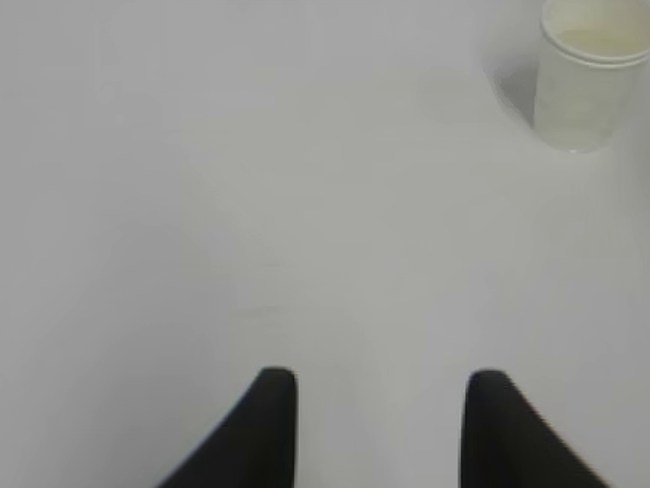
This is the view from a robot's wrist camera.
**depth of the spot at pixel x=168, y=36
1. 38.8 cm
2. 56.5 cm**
2

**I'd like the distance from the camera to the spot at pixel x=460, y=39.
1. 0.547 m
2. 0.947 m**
1

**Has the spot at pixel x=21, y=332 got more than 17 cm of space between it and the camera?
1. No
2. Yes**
2

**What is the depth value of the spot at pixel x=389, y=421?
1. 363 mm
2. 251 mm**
1

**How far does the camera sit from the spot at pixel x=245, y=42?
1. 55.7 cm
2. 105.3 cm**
1

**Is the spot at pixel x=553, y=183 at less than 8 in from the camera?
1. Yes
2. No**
2

